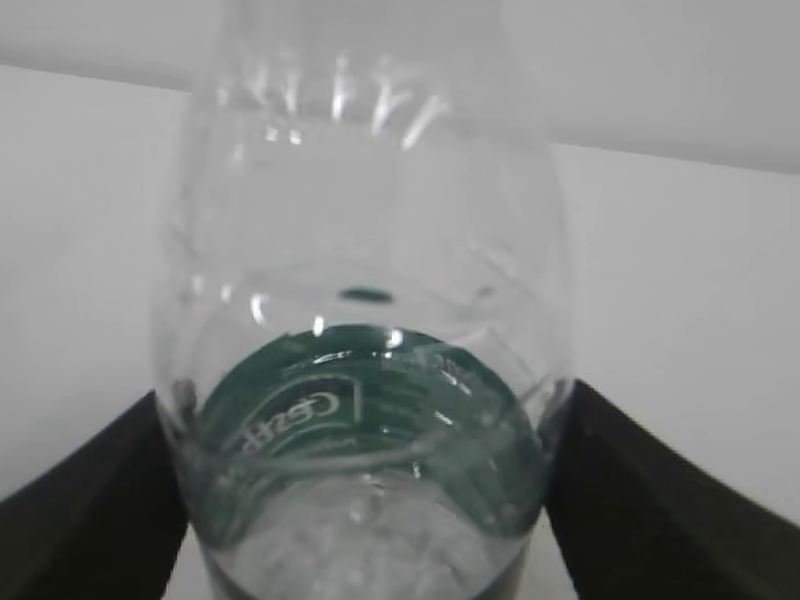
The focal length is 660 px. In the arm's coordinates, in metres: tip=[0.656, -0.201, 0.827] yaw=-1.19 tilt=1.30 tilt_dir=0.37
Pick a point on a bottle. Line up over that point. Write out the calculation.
Bottle: at (363, 309)
Going straight down, the gripper lands at: (357, 594)
Error right in the picture ≈ 0.004 m
Error up in the picture ≈ 0.119 m
Picture right, in the arm's axes = (cos(yaw), sin(yaw)) = (cos(-1.19), sin(-1.19)) = (0.372, -0.928)
Picture up, in the arm's axes = (-sin(yaw), cos(yaw)) = (0.928, 0.372)
Move = error right · picture right + error up · picture up = 0.004 · (0.372, -0.928) + 0.119 · (0.928, 0.372) = (0.112, 0.041) m
New position = tip + move = (0.656, -0.201) + (0.112, 0.041) = (0.768, -0.160) m
Distance to move = √(0.112² + 0.041²) = 0.119 m
Lined up before the move (within 0.02 m)? 0.119 ≥ 0.02, so no
